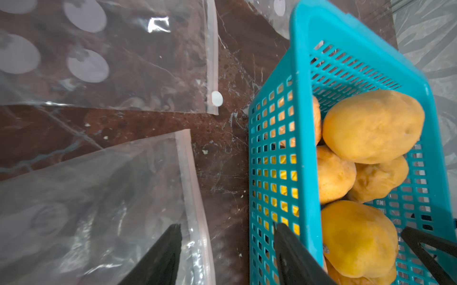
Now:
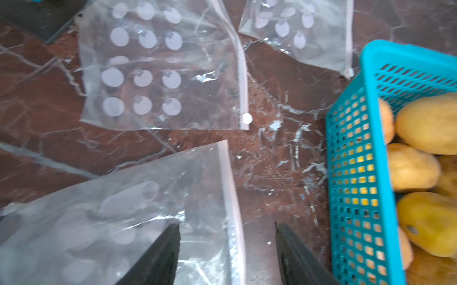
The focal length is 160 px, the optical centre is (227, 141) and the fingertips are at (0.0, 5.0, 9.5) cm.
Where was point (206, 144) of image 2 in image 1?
[157, 135]
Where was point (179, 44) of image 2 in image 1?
out of view
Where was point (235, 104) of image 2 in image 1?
[200, 77]
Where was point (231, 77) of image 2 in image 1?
[194, 33]
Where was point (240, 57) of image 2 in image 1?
[210, 6]
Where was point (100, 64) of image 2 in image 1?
out of view
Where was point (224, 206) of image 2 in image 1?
[188, 225]
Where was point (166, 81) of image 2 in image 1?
[75, 15]
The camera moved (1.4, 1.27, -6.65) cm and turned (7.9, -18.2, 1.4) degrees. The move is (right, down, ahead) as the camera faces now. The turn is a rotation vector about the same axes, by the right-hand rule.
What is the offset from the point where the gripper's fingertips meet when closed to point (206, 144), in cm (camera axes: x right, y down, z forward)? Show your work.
In image 1: (157, 135)
Lens distortion: small
Without the rotation = (157, 135) rotated by (-7.9, 18.2, -1.4) degrees = (212, 158)
Disparity in y = 158 - 144 = 14 px
Pixels from centre = 158 - 141 = 17 px
Depth = (focal length * move down - pixels from centre * move ahead) / disparity = (160 * 1.27 - 17 * (-6.65)) / 14 = (203.2 - (-113.05)) / 14 = 316.25 / 14 = 22.6 cm
Right of the camera = (x - centre x) * depth / focal length = (206 - 227) * 22.6 / 160 = -3.0 cm
Down from the camera = (y - centre y) * depth / focal length = (144 - 141) * 22.6 / 160 = 0.4 cm
From the fingertips = (right, down, depth) - fingertips = (-3.0, 0.4, 22.6) - (0.0, 5.0, 9.5) = (-3.0, -4.6, 13.1) cm
Would the fingertips close on that exact spot? no
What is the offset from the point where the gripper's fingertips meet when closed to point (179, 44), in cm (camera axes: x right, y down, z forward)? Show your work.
In image 1: out of view, so can't triangulate
Estimated depth: about 25.2 cm
Right of the camera: about -7.6 cm
Down from the camera: about -14.4 cm
From the fingertips = (right, down, depth) - fingertips = (-7.6, -14.4, 25.2) - (0.0, 5.0, 9.5) = (-7.6, -19.4, 15.7) cm
Would the fingertips close on that exact spot? no
